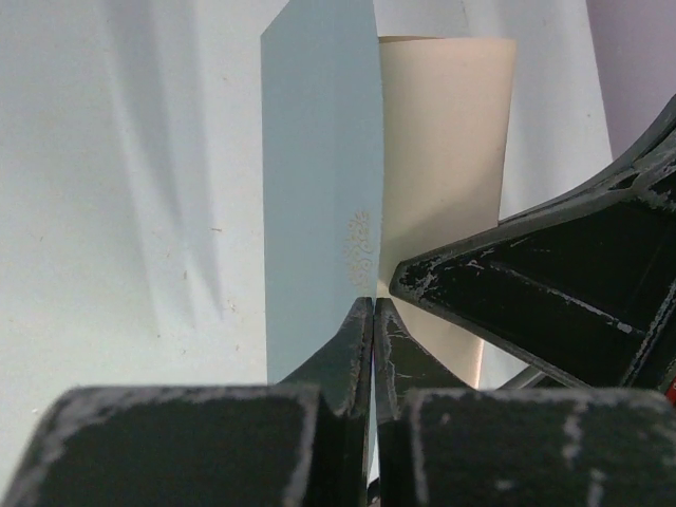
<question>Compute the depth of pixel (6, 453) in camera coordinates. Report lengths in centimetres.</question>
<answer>Approximately 26.6 centimetres.</answer>
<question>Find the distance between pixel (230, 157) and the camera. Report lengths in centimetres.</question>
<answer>Approximately 33.1 centimetres.</answer>
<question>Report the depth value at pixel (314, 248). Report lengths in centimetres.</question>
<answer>Approximately 17.2 centimetres.</answer>
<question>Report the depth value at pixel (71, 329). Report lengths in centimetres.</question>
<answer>Approximately 28.2 centimetres.</answer>
